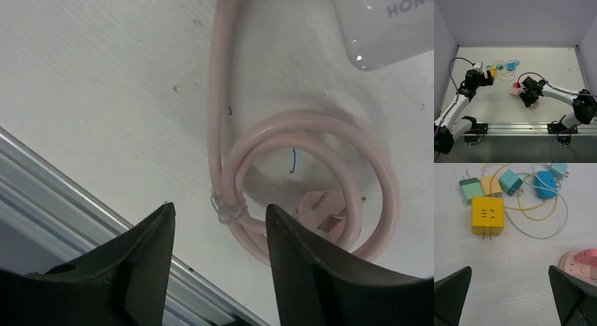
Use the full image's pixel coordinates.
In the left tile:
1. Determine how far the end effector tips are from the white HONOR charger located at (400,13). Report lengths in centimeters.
11.5
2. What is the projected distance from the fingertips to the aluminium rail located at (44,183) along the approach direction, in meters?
0.057
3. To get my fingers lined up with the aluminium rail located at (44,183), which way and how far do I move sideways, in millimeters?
132 left
